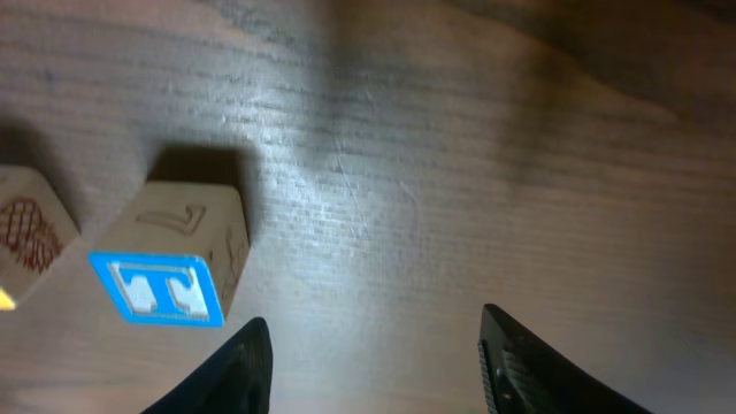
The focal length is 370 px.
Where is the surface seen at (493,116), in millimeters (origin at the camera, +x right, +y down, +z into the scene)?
(34, -24, 99)

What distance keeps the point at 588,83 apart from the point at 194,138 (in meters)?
0.105

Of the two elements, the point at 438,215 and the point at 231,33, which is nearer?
the point at 231,33

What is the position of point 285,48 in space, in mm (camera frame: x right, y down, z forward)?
(-19, -38, 89)

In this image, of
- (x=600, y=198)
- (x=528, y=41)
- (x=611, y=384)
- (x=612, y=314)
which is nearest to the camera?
(x=528, y=41)

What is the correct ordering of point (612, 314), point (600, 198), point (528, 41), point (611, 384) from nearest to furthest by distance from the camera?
point (528, 41)
point (600, 198)
point (612, 314)
point (611, 384)

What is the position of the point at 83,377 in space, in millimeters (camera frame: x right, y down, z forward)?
(-149, 91, 195)

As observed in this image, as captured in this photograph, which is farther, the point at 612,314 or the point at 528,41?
the point at 612,314

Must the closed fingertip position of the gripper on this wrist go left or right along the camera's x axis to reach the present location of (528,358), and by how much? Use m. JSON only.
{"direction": "right", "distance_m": 0.030}

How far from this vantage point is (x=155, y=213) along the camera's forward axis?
102 mm

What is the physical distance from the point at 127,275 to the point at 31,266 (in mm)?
40

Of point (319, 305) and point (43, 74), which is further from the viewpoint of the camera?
point (319, 305)

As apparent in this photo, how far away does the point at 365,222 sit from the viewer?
12.3cm

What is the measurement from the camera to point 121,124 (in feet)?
0.337

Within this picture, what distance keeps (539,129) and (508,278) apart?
0.062m

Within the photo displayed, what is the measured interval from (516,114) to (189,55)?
85 mm

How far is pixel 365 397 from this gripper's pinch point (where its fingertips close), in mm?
127

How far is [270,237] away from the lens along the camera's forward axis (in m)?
0.128

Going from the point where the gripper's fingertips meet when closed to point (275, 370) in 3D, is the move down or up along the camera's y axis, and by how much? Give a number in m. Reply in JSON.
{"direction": "down", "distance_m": 0.048}

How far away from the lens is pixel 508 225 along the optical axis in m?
0.123

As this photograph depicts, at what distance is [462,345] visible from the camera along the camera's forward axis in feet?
0.550

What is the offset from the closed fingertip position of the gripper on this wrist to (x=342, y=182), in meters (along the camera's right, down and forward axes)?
(-0.007, -0.042, 0.018)

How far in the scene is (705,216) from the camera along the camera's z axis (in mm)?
118

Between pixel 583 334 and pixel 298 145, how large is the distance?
0.146m

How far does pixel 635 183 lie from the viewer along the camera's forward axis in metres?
0.111

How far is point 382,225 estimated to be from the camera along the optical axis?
0.124m
